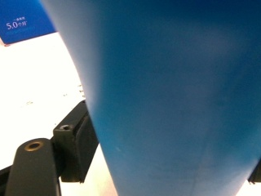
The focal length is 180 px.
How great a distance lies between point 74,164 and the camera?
7.5cm

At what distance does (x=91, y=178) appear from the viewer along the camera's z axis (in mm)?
156

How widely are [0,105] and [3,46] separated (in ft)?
0.566

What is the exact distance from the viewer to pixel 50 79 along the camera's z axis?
26.3 cm

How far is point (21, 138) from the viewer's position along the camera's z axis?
0.632 ft

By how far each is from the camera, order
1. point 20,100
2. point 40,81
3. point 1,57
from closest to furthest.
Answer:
point 20,100 < point 40,81 < point 1,57

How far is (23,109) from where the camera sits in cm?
22.3

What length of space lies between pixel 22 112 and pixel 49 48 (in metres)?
0.151

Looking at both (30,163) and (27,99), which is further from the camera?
(27,99)

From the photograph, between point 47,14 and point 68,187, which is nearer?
point 68,187

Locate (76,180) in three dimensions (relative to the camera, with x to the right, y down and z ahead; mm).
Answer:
(-23, 35, 78)

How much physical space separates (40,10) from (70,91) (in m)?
0.205

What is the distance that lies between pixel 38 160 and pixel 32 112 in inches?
7.08

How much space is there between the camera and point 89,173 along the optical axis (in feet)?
0.524

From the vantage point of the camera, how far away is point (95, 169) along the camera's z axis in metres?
0.162

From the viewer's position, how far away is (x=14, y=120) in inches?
8.36

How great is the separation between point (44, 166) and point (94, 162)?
0.115 m

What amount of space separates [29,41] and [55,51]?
0.255 ft

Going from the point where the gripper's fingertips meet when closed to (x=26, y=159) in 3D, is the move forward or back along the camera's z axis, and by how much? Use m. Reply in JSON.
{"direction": "back", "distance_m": 0.051}

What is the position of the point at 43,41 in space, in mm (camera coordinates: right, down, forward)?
(-166, -109, 350)

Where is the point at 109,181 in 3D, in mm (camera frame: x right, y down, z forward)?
(-18, 72, 153)

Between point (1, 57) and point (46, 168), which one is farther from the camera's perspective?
point (1, 57)

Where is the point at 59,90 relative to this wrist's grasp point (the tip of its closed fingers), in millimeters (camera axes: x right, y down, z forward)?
(-110, -17, 132)

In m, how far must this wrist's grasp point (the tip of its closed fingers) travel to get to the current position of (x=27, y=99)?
0.193

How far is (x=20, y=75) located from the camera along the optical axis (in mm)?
274

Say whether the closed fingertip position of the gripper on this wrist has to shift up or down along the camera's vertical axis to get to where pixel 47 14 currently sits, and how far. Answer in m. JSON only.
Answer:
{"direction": "up", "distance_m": 0.166}

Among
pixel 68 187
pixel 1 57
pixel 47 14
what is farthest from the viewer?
pixel 47 14
